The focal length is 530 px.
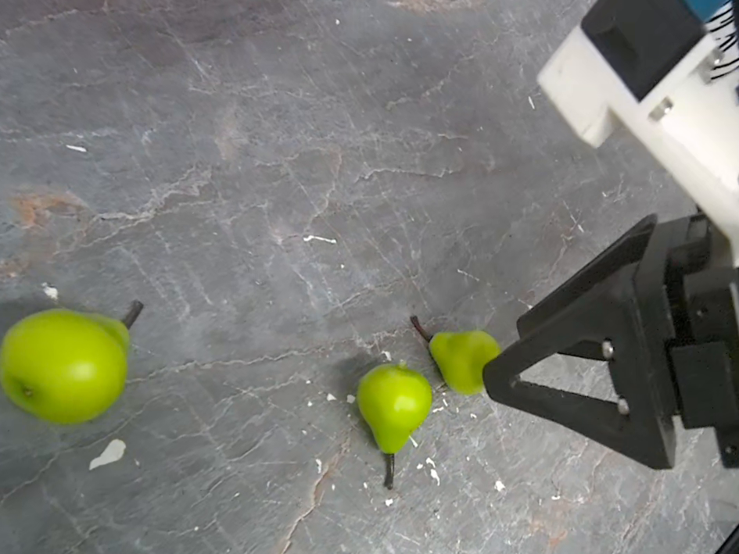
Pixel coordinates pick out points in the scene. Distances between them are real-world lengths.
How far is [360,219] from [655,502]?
24.4 centimetres

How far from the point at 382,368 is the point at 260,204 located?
8.6 centimetres

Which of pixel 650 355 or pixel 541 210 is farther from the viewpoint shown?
pixel 541 210

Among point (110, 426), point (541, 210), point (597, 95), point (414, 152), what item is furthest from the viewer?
point (541, 210)

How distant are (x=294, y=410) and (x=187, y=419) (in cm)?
3.9

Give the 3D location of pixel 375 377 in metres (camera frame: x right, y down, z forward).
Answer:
(0.004, 0.039, 0.217)

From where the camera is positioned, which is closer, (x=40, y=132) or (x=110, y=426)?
(x=110, y=426)

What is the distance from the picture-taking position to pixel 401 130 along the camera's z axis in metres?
0.304

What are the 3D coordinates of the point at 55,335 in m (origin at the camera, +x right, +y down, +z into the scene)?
(-0.087, 0.017, 0.169)

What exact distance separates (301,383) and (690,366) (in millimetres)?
149

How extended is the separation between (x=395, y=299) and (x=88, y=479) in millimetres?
139

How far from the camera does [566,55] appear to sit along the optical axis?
0.171 meters

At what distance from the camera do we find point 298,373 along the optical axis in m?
0.225

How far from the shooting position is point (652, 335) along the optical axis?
0.153 m

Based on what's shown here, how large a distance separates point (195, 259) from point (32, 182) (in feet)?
0.177

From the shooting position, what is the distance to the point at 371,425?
8.59 inches

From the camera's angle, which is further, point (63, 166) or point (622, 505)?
point (622, 505)

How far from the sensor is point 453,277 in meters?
0.283

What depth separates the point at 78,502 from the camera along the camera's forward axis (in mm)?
178

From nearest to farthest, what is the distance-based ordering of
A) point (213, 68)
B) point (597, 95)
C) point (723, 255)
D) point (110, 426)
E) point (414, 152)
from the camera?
point (723, 255) < point (597, 95) < point (110, 426) < point (213, 68) < point (414, 152)

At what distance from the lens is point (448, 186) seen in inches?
12.04

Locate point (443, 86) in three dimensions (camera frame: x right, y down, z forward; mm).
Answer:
(48, -105, 333)

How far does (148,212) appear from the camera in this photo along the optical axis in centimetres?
22.5
